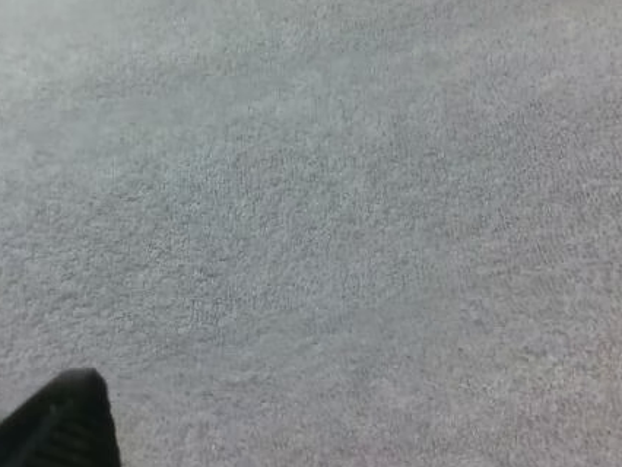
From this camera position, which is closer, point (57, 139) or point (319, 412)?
point (319, 412)

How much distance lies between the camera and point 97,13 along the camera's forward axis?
563 mm

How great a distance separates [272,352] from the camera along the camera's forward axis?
0.371 m

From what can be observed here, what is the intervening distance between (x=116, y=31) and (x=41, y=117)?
80 millimetres

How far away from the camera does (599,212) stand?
0.390 metres

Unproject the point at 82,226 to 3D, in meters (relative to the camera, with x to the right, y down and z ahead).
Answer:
(-0.112, -0.003, 0.440)

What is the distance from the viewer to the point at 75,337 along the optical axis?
0.394 metres

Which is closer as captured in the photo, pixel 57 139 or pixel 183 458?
pixel 183 458

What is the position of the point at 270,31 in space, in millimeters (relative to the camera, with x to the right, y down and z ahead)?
(-24, -119, 521)

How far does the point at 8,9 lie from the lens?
58.4 centimetres

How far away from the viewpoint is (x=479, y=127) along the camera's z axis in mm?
438

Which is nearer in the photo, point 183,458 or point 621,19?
point 183,458

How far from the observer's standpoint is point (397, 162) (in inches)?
17.01

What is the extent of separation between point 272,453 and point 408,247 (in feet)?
0.365

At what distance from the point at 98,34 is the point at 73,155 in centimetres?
10.8

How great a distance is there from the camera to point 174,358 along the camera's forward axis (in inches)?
14.85

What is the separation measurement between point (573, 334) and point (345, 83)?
0.639 ft

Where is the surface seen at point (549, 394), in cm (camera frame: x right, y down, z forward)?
(9.0, 6.1, 33.6)

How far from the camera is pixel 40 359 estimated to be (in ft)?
1.278

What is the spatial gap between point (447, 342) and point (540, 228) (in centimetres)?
7.2

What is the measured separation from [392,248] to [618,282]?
0.316 ft
